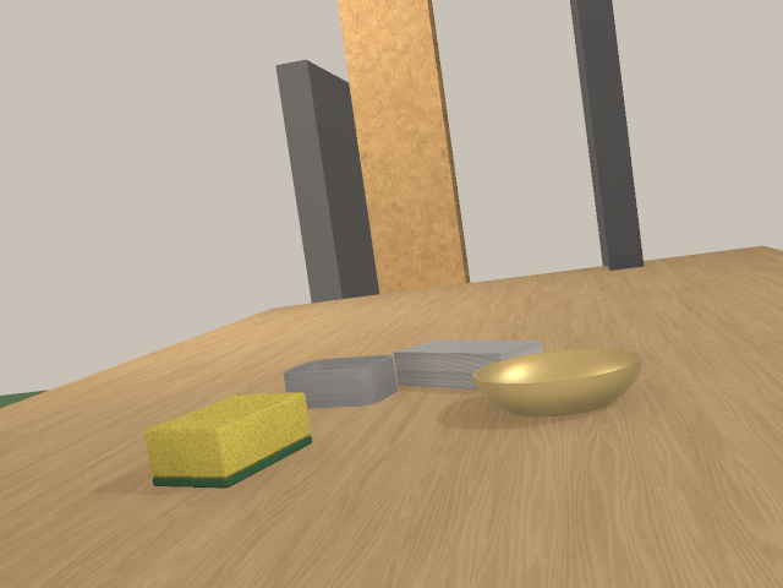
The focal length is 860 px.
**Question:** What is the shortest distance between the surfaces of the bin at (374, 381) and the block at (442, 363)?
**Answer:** 15 mm

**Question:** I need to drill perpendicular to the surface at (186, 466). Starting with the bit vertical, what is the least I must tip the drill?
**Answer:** 90 deg

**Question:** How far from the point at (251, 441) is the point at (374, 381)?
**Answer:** 199 mm

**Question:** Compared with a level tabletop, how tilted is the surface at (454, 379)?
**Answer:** 90 deg

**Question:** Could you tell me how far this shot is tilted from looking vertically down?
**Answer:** 85 deg

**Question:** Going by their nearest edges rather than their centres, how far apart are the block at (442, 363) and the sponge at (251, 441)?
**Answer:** 176 mm

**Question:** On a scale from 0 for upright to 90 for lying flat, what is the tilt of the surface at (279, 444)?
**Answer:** 3 deg

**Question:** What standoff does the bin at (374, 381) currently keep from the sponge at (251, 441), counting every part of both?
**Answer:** 111 mm

